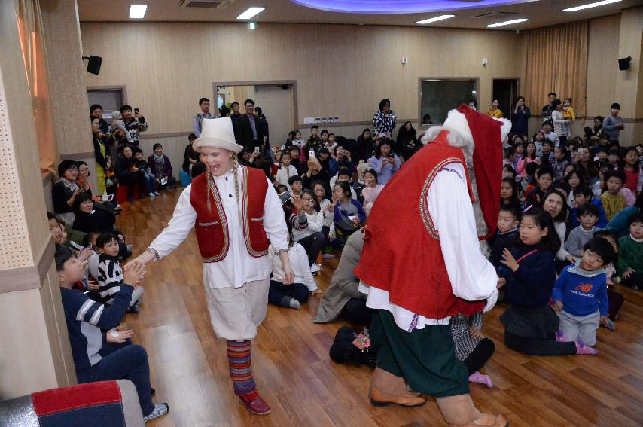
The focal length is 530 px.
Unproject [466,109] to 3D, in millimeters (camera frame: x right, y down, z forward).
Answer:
(599, -429, 2209)

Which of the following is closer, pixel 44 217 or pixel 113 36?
pixel 44 217

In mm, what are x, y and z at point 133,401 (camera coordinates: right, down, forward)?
(-516, 517, 1470)

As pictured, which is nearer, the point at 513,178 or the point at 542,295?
the point at 542,295

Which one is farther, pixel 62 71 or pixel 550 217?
pixel 62 71

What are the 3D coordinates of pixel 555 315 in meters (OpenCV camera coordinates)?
(1.45, 0.63, 3.31)

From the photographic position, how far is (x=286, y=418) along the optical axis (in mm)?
2666

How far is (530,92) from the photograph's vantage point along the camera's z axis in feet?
43.8

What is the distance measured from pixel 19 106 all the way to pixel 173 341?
2.03 m

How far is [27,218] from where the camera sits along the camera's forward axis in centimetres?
186

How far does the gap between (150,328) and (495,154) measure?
2737 mm

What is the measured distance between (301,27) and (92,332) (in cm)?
978

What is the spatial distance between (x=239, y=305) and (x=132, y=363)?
58 cm

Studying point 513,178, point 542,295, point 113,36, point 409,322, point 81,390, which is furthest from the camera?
point 113,36

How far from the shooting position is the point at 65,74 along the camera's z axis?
252 inches

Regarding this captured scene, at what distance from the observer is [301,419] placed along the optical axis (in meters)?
2.65

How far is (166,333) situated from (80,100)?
13.1ft

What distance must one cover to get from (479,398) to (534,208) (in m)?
1.25

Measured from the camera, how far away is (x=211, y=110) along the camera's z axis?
10711 mm

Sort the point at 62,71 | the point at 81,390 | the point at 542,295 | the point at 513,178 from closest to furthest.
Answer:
the point at 81,390, the point at 542,295, the point at 513,178, the point at 62,71

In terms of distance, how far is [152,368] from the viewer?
10.6 feet

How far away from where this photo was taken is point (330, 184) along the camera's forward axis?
22.0 ft

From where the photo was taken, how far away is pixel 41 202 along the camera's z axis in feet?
7.27
